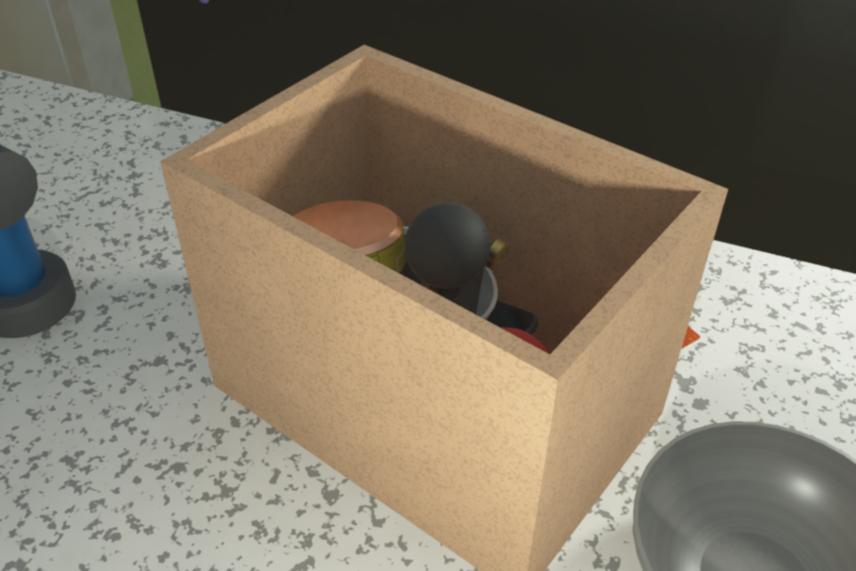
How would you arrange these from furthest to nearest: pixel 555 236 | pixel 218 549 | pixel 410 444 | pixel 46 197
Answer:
pixel 46 197 → pixel 555 236 → pixel 218 549 → pixel 410 444

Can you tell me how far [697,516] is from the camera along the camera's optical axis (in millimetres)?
623

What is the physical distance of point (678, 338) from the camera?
2.052ft

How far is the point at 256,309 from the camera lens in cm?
59.8

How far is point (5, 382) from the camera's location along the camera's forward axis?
2.367 ft

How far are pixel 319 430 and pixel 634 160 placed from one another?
29.0 centimetres

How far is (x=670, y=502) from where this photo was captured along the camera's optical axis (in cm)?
61.6

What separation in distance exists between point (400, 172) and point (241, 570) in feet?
1.075

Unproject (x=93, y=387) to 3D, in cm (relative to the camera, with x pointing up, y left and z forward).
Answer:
(-8.3, 27.1, 71.8)

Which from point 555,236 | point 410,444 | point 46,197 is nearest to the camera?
point 410,444

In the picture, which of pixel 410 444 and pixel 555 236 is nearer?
pixel 410 444

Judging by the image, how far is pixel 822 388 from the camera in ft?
2.367

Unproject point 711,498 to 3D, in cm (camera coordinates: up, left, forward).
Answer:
(-15.1, -20.1, 62.9)

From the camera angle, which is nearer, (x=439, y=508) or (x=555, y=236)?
(x=439, y=508)

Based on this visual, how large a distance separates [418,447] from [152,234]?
1.399 feet

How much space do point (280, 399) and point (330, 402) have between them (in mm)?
64

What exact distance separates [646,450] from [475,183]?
24.2 centimetres

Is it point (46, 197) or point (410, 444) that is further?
point (46, 197)

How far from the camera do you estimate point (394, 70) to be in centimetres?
66.3

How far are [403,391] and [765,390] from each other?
344mm

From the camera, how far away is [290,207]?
2.230 feet

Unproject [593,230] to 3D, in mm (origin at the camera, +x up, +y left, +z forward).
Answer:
(39, -117, 625)

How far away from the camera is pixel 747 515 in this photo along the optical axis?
0.627 m
